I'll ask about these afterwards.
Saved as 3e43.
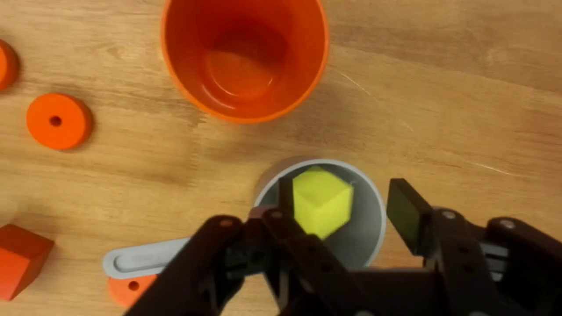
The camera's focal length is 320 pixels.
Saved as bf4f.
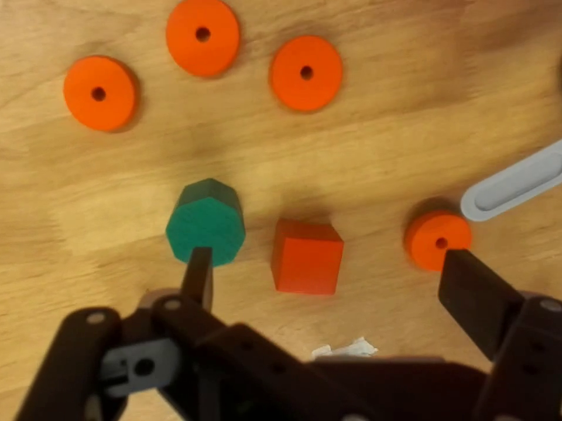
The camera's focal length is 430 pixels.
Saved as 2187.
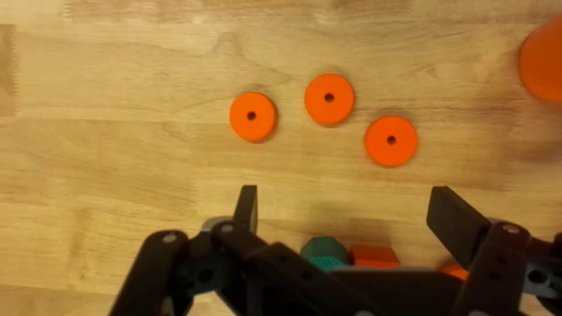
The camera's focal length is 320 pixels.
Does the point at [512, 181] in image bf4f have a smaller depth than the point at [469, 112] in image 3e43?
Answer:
Yep.
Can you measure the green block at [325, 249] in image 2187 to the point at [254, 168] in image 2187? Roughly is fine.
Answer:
Approximately 8 cm.
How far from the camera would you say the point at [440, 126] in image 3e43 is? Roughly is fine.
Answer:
Approximately 26 cm.
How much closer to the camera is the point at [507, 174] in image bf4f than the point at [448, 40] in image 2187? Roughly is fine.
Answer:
3 cm.
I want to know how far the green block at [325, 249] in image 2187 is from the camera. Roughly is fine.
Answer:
Approximately 23 cm.
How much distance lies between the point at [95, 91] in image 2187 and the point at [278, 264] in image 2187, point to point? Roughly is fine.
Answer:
Approximately 25 cm.
